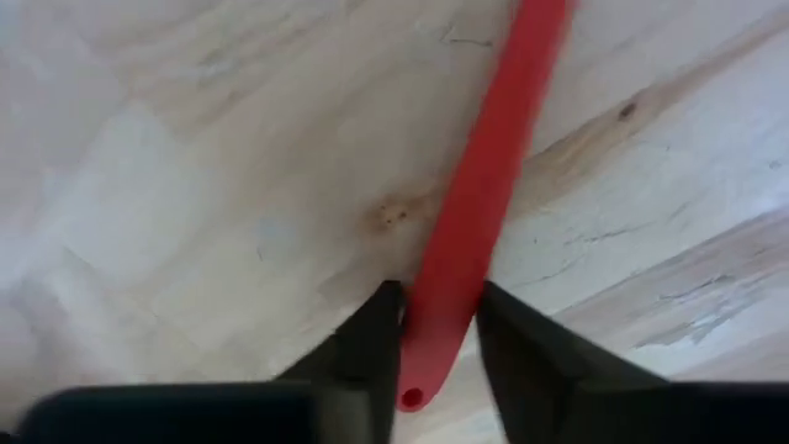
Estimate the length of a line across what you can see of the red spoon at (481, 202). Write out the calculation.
Physical size ≈ 1.2 cm
Endpoints: (447, 191), (506, 211)
Size in pixels = √((506 - 447)² + (211 - 191)²) = 62 px
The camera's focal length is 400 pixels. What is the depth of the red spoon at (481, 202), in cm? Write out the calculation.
Depth = focal length × physical size / size in pixels = 400 × 1.2 / 62 = 7.7 cm
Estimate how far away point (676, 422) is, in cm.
3.8
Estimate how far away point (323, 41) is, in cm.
7.1
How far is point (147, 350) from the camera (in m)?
0.109
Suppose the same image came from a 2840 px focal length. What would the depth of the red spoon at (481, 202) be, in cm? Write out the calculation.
Depth = focal length × physical size / size in pixels = 2840 × 1.2 / 62 = 55.0 cm
